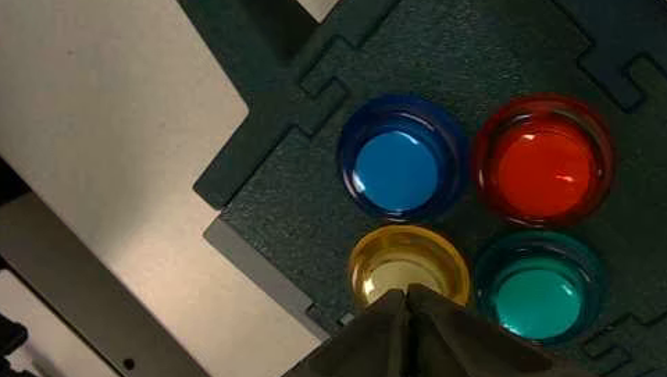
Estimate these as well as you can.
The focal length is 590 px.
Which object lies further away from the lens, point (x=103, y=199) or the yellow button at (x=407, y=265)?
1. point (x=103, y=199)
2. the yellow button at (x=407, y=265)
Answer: 1
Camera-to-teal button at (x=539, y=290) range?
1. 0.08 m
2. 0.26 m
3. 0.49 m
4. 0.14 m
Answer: 4
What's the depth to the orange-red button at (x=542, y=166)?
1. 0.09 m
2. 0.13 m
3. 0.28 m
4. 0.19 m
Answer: 2
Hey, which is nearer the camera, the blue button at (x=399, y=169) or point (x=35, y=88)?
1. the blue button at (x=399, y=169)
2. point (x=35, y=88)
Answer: 1
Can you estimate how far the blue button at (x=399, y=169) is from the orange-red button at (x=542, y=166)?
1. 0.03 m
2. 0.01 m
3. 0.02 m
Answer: 1
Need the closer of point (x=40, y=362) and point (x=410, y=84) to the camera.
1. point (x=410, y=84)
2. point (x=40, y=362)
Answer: 1
